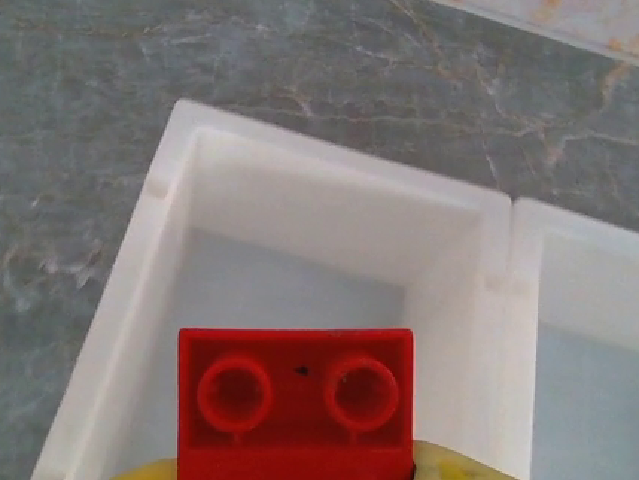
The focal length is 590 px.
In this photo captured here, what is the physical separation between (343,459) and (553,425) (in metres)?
0.214

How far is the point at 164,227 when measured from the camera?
177mm

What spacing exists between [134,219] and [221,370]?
111 millimetres

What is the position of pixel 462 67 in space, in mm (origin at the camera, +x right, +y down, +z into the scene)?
(80, -96, 337)

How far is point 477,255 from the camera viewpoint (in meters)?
0.195

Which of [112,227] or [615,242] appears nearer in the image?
[615,242]

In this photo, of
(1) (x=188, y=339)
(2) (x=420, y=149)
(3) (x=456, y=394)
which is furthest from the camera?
(2) (x=420, y=149)

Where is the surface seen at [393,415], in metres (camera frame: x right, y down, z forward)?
(0.010, 0.023, 0.078)

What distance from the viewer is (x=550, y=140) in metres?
0.329

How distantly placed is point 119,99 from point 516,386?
8.55 inches

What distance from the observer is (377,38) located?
0.332 m

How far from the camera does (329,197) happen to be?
214 mm

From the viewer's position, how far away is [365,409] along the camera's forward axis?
3.05 inches

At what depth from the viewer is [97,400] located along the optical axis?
152 mm

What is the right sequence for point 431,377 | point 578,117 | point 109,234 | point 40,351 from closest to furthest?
point 431,377 → point 40,351 → point 109,234 → point 578,117

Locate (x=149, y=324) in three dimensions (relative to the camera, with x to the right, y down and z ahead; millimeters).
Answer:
(-60, 30, 203)

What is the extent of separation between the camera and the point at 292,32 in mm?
320

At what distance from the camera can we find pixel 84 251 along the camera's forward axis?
245 mm

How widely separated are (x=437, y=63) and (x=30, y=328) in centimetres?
24.9

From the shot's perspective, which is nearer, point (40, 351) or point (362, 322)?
point (40, 351)

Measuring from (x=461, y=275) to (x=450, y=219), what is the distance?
0.77 inches

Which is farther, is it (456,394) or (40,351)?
(40,351)

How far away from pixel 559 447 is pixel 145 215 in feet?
0.658
